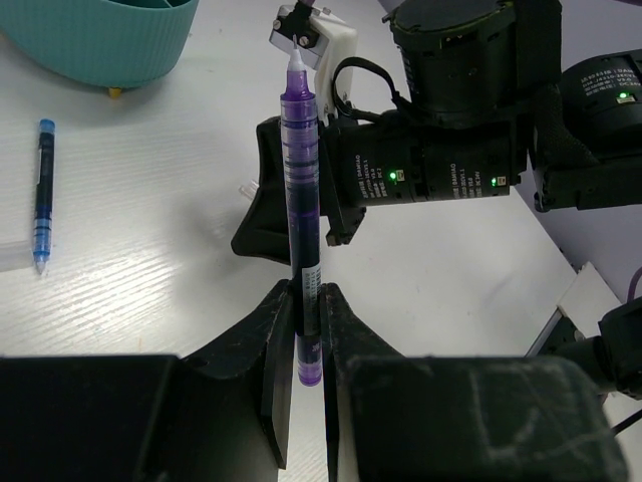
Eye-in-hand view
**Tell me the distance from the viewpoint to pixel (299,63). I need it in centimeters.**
About 9.7 centimeters

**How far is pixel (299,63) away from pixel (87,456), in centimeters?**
About 9.2 centimeters

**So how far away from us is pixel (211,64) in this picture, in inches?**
About 16.4 inches

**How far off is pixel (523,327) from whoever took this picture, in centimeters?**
About 49.7 centimeters

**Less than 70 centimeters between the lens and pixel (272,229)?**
Yes

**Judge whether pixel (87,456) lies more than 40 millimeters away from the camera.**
No

